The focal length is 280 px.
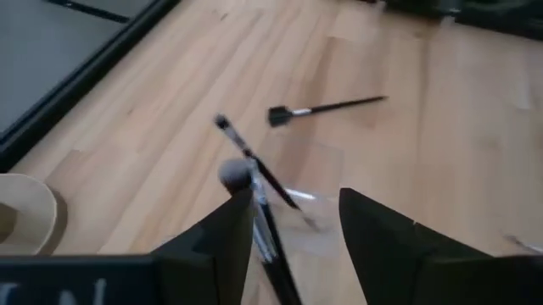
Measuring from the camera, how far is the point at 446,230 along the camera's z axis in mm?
256

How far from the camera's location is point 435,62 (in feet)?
1.255

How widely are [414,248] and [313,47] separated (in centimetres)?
37.3

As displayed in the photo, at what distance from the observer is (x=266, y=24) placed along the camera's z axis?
1.359 ft

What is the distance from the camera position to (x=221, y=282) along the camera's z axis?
0.209 feet

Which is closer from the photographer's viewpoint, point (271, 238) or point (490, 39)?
point (271, 238)

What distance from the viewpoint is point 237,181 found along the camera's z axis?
0.162 meters

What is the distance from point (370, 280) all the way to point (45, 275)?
77 millimetres

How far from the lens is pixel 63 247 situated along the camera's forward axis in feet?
0.765

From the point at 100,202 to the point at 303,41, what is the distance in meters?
0.324

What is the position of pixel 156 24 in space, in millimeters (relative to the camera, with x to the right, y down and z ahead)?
(-173, -194, 403)

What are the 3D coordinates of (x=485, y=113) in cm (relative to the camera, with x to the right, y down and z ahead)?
(26.2, -5.2, 33.6)

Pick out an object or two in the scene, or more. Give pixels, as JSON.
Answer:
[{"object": "leaning brush handle", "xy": [270, 222]}]

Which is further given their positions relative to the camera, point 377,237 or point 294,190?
point 294,190

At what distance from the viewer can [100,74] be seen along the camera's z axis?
34.0cm

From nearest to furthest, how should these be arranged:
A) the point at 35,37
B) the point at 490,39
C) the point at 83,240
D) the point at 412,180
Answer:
the point at 83,240 → the point at 412,180 → the point at 490,39 → the point at 35,37

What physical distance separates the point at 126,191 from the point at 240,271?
0.730 ft

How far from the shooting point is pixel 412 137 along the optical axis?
0.311 m
